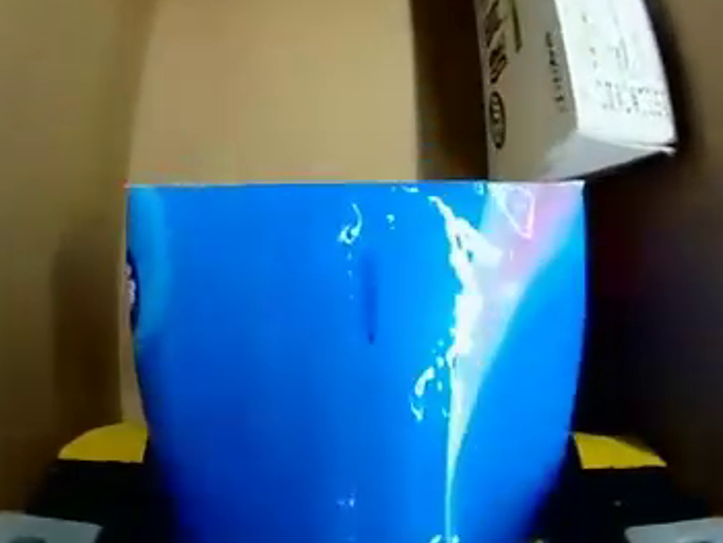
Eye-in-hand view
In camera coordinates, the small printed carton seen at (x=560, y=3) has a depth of 2.8 inches.
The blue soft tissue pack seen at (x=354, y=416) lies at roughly 2.6 inches from the camera.
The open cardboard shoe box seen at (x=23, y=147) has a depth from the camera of 2.9 inches.
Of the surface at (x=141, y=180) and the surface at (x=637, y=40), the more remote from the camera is the surface at (x=141, y=180).
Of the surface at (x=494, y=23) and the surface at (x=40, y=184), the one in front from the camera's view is the surface at (x=40, y=184).
